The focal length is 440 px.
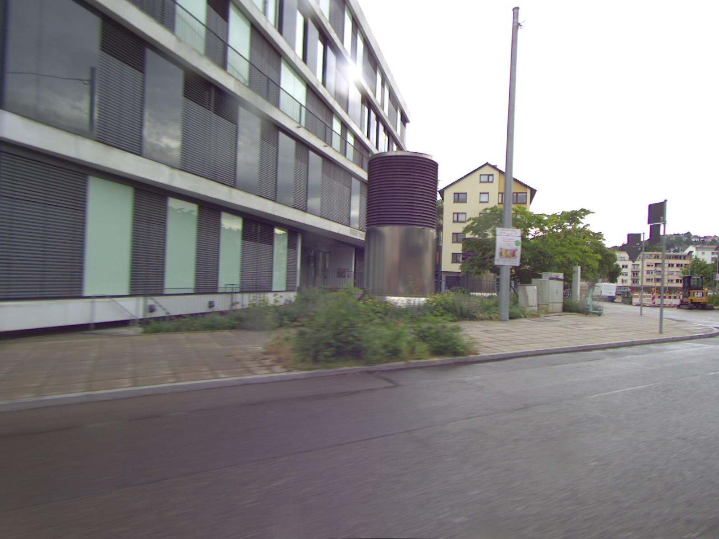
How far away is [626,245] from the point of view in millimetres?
20233

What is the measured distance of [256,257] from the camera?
61.9ft

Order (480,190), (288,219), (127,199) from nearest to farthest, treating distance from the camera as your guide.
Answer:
1. (127,199)
2. (288,219)
3. (480,190)

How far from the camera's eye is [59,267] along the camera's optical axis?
10517 mm

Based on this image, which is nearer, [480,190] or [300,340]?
[300,340]

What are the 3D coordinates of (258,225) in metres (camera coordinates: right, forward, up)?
(-4.30, 19.28, 1.83)

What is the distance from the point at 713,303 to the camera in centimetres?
3181

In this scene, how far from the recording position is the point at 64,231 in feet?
34.9

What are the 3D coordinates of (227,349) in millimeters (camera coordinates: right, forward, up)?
(-2393, 8187, -1394)

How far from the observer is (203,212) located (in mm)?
15413

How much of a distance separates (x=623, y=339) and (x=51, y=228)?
13677mm

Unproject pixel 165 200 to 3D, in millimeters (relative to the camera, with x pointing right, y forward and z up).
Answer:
(-5805, 13646, 1989)

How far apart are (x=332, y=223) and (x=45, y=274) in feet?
47.3

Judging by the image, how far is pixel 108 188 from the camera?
1170 cm

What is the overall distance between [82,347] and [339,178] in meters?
18.3

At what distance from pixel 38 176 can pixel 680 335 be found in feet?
52.9

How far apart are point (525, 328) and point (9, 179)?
12.2 metres

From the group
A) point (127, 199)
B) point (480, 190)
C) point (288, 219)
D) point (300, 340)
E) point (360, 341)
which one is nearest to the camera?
point (360, 341)

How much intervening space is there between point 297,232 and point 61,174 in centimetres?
1301

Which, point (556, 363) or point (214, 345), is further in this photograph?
point (214, 345)

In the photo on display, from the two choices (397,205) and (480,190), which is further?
(480,190)

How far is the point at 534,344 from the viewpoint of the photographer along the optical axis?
9172mm

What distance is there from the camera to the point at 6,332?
31.0 ft
